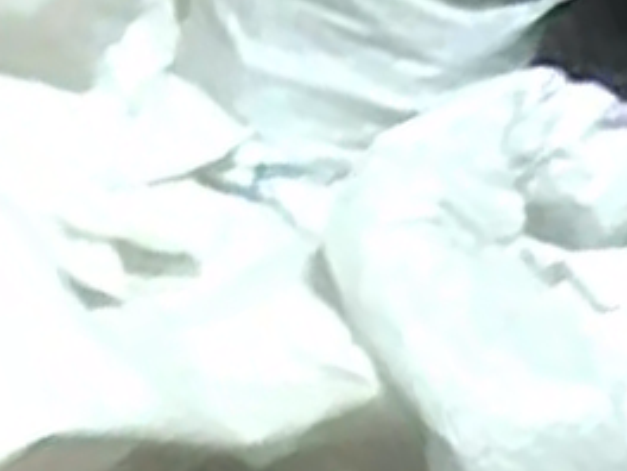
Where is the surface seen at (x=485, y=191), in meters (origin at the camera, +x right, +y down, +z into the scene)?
(0.112, -0.029, 1.107)

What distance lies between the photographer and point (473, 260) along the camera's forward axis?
105.6 centimetres

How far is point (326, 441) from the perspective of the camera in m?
1.038

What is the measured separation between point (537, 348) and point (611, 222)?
0.194 meters

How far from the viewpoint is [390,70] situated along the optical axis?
47.20 inches

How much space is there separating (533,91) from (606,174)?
0.090 metres

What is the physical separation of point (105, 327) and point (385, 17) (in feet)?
0.968

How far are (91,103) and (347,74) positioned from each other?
292 mm

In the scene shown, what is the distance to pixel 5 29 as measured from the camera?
137.0 centimetres

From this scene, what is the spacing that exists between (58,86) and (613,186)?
0.506 m

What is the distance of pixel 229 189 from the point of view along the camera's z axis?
47.02 inches

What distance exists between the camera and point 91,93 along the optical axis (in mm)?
1415

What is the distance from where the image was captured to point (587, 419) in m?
0.952

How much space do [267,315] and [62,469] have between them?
0.238m

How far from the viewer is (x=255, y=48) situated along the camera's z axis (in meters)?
1.221

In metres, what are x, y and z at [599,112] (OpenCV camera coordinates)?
(0.197, -0.085, 1.173)

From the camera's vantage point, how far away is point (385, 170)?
3.589 feet

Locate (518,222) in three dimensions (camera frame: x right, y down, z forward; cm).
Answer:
(13.9, -0.9, 115.2)
